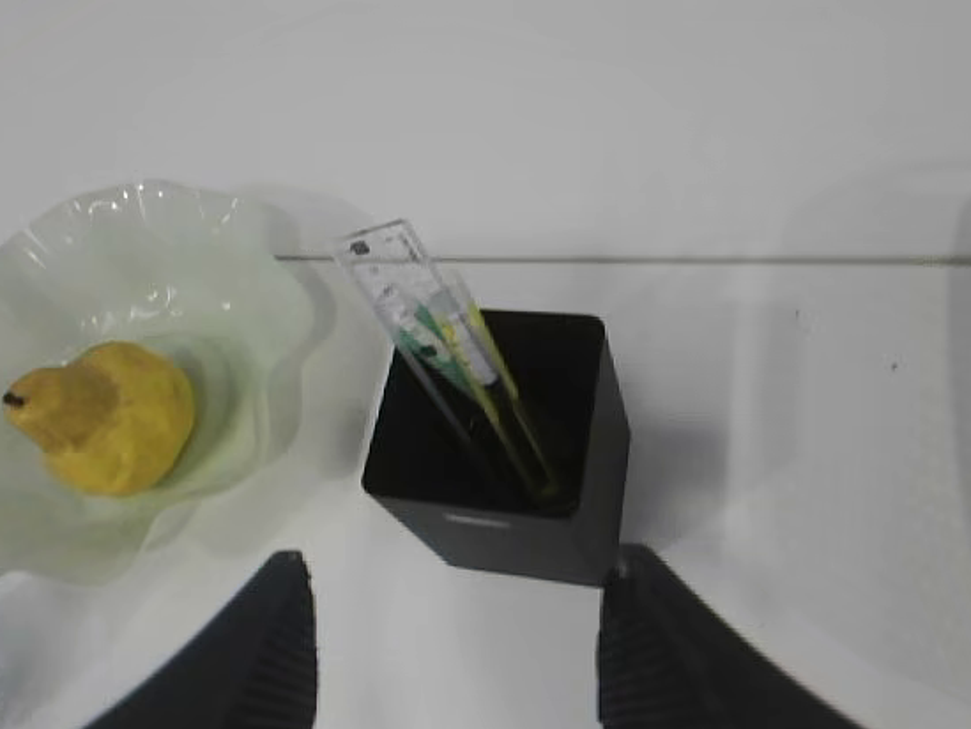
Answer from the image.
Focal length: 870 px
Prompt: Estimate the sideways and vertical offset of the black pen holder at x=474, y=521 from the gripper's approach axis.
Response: 1.1 centimetres right; 8.7 centimetres down

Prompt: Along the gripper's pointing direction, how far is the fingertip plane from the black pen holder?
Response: approx. 14.7 centimetres

